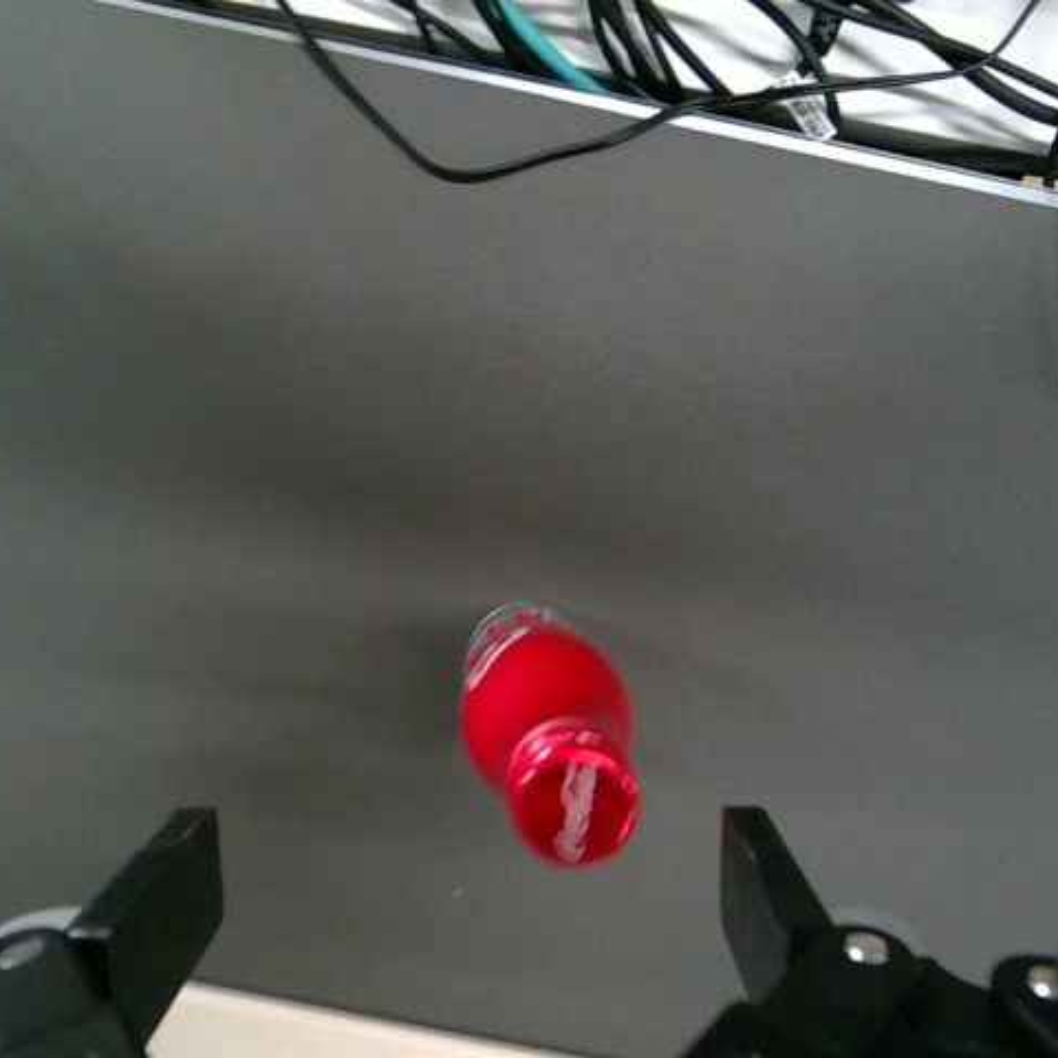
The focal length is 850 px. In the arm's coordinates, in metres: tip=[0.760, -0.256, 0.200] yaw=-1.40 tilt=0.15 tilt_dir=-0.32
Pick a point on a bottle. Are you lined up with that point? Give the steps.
Bottle: pixel (547, 732)
Where the gripper would land: (461, 717)
Offset right in the image ≈ 0.020 m
Offset up in the image ≈ 0.008 m
Image right, in the arm's axes = (cos(yaw), sin(yaw)) = (cos(-1.40), sin(-1.40)) = (0.170, -0.985)
Image up, in the arm's axes = (-sin(yaw), cos(yaw)) = (0.985, 0.170)
Move = offset right × image right + offset up × image up = 0.020 × (0.170, -0.985) + 0.008 × (0.985, 0.170) = (0.011, -0.018) m
Target = tip + move = (0.760, -0.256) + (0.011, -0.018) = (0.771, -0.274) m
Distance to move = √(0.011² + (-0.018)²) = 0.021 m
Lined up (within 0.02 m)? 0.021 ≥ 0.02, so no
